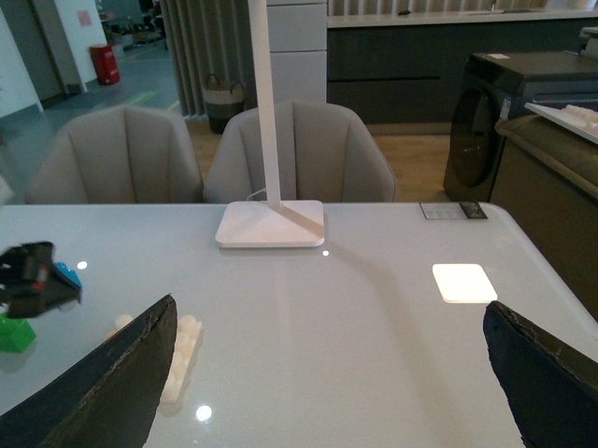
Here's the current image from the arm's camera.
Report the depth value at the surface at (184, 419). 44.8 cm.
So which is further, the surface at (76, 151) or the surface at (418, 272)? The surface at (76, 151).
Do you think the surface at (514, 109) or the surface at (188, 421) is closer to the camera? The surface at (188, 421).
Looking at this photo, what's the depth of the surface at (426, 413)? 45.0 cm.
